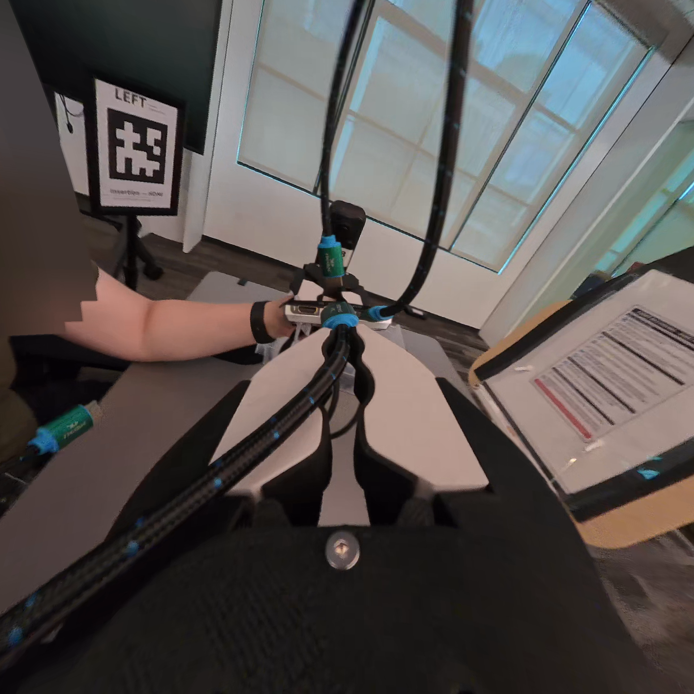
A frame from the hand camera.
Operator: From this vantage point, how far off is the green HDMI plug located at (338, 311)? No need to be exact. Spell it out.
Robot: one hundred forty-one millimetres
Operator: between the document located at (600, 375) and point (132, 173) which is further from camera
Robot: point (132, 173)
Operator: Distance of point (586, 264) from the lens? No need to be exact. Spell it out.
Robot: three thousand nineteen millimetres
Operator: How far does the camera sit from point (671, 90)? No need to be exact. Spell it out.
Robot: two thousand three hundred eighty-seven millimetres
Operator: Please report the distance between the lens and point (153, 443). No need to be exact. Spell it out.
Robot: three hundred eighty-one millimetres
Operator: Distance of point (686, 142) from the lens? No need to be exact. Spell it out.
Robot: two thousand four hundred fifty-one millimetres
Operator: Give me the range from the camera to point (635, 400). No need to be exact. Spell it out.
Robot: three hundred seventy millimetres
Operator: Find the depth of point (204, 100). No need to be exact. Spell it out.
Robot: one thousand one hundred fifty-eight millimetres
